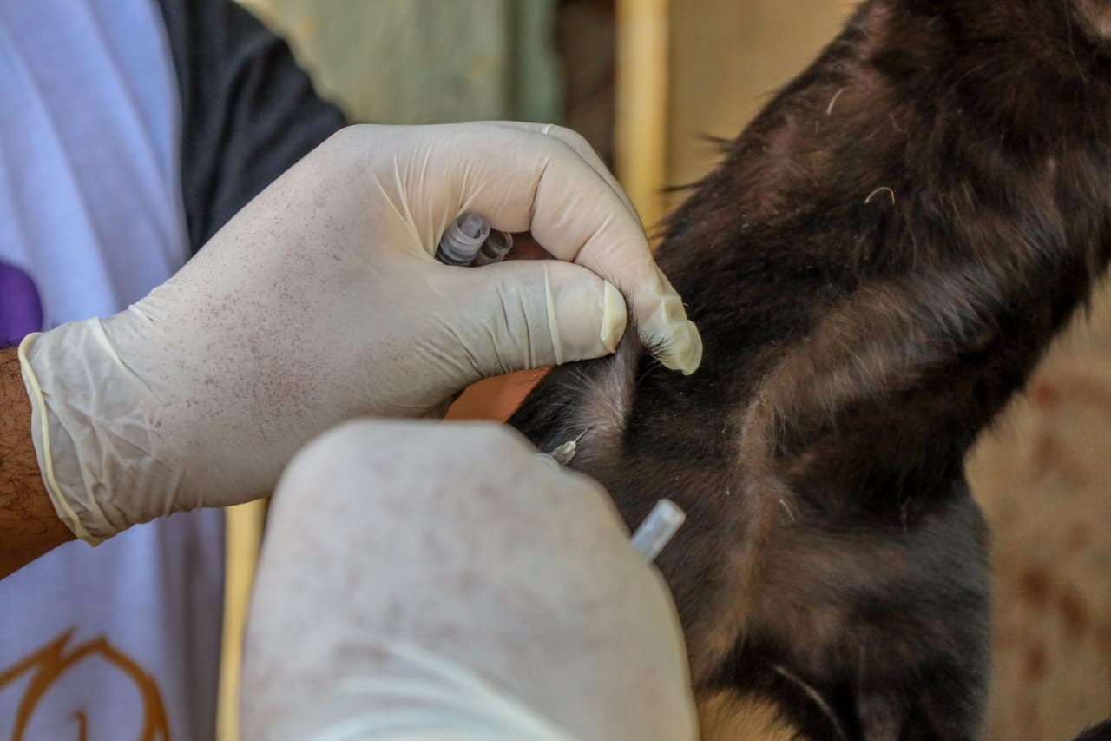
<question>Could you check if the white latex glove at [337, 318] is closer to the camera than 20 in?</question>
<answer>yes</answer>
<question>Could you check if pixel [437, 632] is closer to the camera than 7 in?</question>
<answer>no</answer>
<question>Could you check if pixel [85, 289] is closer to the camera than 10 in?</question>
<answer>no</answer>
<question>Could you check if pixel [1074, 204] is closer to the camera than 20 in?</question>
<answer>yes</answer>
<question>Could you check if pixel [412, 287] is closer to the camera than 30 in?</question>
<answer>yes</answer>
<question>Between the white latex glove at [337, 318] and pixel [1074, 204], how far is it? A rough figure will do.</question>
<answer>About 0.20 m, straight-line.</answer>
